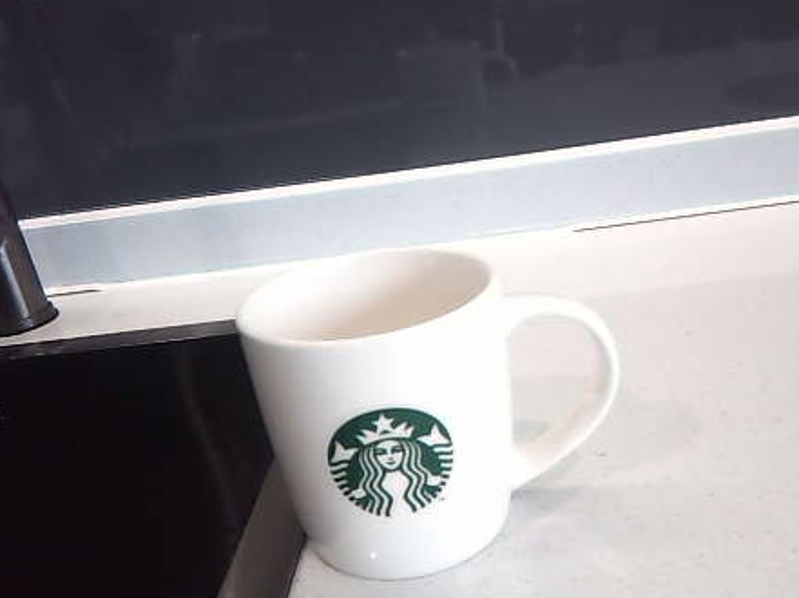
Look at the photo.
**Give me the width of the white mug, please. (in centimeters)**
11.8 centimetres

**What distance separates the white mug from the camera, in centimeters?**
23.5 centimetres

